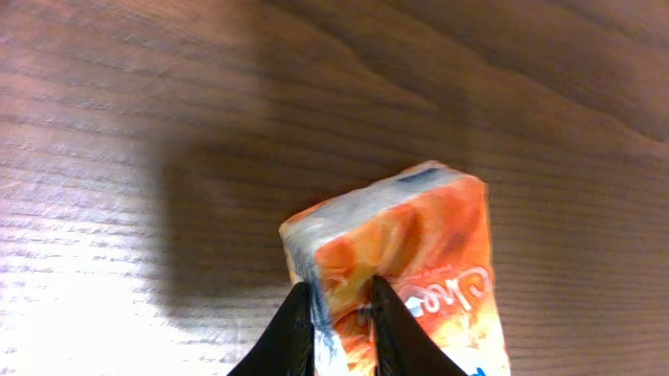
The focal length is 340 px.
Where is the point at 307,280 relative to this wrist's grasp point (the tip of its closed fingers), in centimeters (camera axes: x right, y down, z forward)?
(-0.6, -1.1, -0.9)

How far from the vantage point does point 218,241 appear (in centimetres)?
9.6

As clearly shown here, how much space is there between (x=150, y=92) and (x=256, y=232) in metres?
0.046

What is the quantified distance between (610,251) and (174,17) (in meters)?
0.195

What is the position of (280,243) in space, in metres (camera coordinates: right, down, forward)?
(-0.015, 0.017, 0.102)

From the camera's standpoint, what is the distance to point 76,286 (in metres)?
0.086

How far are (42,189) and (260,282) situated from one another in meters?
0.059

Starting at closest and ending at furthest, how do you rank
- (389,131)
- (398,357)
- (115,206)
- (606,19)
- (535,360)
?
(398,357) → (115,206) → (389,131) → (606,19) → (535,360)

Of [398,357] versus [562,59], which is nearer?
[398,357]

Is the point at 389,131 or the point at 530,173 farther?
the point at 530,173

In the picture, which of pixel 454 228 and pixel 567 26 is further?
pixel 567 26

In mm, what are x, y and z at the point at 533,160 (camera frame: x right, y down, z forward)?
(77, -10, 129)

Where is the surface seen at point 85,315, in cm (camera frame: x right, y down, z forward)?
(-6.4, 3.4, 8.7)

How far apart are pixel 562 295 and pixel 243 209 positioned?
144 millimetres

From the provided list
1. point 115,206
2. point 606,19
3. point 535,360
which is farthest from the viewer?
point 535,360

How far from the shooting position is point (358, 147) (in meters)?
0.104

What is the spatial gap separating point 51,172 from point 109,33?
1.40 inches

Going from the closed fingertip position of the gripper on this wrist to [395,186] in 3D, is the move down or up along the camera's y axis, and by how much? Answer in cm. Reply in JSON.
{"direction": "up", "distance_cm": 3.5}

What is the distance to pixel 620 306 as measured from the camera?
0.539 feet

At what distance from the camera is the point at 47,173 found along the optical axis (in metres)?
0.080

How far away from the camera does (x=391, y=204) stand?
0.292ft

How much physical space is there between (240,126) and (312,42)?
0.031 meters

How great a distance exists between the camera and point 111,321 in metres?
0.090

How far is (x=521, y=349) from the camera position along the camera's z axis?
146mm

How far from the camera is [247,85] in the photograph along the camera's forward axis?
0.091 meters

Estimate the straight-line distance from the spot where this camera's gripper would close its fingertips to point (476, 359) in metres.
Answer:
0.045

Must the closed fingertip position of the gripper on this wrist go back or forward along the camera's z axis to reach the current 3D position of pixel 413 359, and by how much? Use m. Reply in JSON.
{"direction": "back", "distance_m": 0.036}
